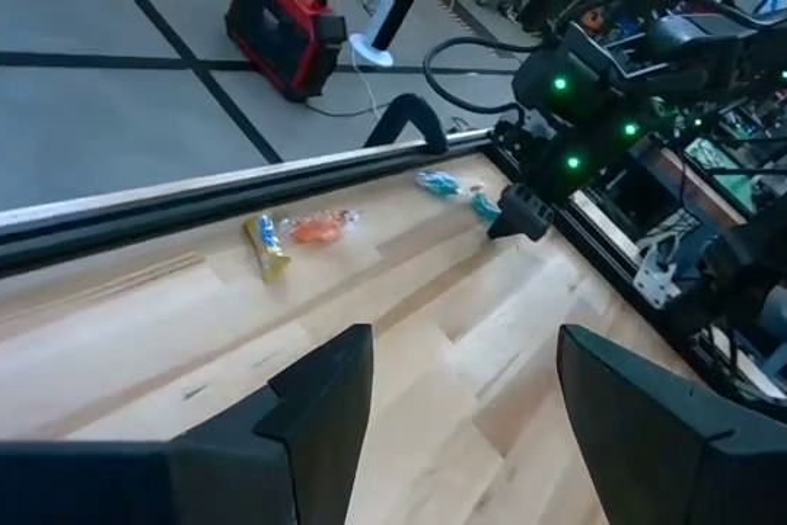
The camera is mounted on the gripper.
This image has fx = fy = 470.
1. Camera-to-black rail near (178, 197) range, in mm? Roughly is fine. Number only.
331
2. Forward distance along the gripper's axis, fingertips to the orange candy near (321, 226), in mm? Roughly is fine. Number only.
287
3. Is the black rail near (178, 197) on the left or right of the gripper as seen in the photo?
left
4. Is the gripper currently to the right of the orange candy near (321, 226), so that it must move left? Answer yes or no.
Yes
